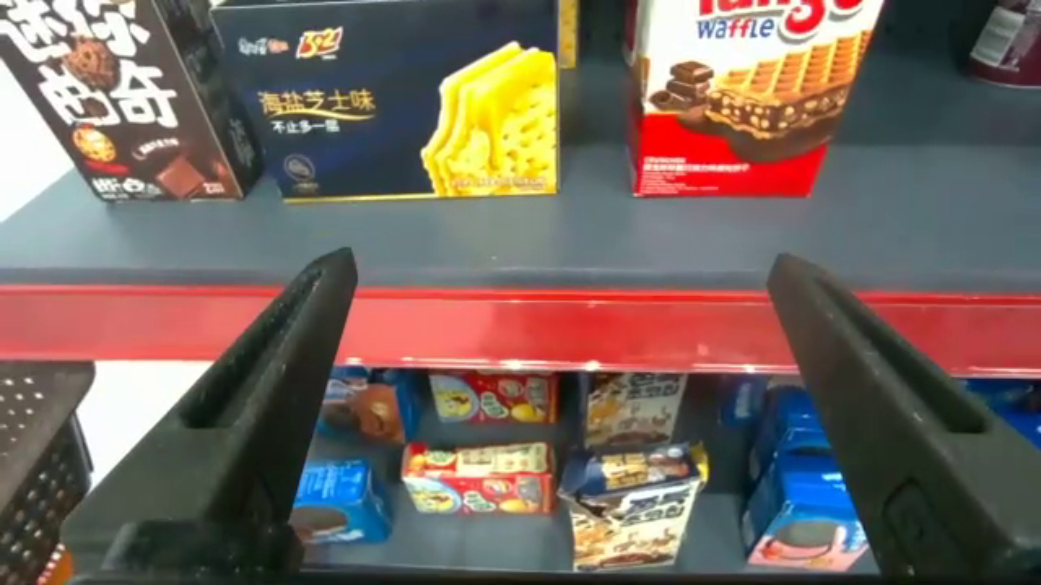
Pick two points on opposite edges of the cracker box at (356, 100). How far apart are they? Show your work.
Physical size ≈ 15.6 cm
Endpoints: (243, 100), (557, 100)
Size in the image = 557 - 243 = 314 px
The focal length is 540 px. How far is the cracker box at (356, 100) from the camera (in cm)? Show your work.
Depth = focal length · physical size / size in the image = 540 · 15.6 / 314 = 26.8 cm
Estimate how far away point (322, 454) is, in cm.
60.4
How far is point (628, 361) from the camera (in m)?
0.257
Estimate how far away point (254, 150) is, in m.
0.319
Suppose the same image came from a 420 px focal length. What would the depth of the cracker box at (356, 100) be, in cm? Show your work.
Depth = focal length · physical size / size in the image = 420 · 15.6 / 314 = 20.9 cm
